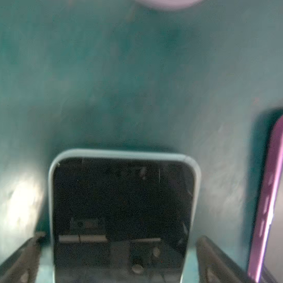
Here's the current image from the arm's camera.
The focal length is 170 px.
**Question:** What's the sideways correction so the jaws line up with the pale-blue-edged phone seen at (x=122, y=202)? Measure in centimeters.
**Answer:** The side-to-side move that centers the gripper on the pale-blue-edged phone seen at (x=122, y=202) is 0.3 cm to the right.

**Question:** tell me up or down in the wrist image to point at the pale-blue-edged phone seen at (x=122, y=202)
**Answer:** Per the wrist feed, pointing the jaws at the pale-blue-edged phone seen at (x=122, y=202) needs a move up.

